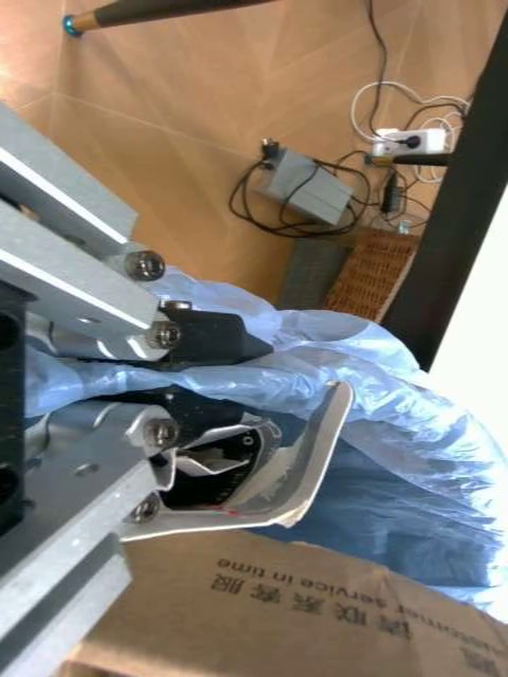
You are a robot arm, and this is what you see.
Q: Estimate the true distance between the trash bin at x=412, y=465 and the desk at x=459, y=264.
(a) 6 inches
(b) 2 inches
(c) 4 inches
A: (a) 6 inches
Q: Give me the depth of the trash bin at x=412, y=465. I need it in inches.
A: 5 inches
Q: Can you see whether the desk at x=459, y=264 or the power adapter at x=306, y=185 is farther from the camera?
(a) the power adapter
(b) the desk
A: (a) the power adapter
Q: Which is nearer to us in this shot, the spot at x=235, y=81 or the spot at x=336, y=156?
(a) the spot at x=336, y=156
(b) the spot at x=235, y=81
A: (b) the spot at x=235, y=81
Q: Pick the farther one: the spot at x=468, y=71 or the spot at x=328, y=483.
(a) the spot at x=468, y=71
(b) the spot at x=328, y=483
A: (a) the spot at x=468, y=71
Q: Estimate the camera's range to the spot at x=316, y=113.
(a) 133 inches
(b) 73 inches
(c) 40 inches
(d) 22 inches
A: (c) 40 inches
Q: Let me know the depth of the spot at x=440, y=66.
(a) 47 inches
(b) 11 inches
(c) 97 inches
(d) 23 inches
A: (a) 47 inches
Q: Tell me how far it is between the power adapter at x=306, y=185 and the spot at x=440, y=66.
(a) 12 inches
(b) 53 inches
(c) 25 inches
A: (c) 25 inches
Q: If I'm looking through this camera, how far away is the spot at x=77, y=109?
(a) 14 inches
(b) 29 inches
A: (b) 29 inches
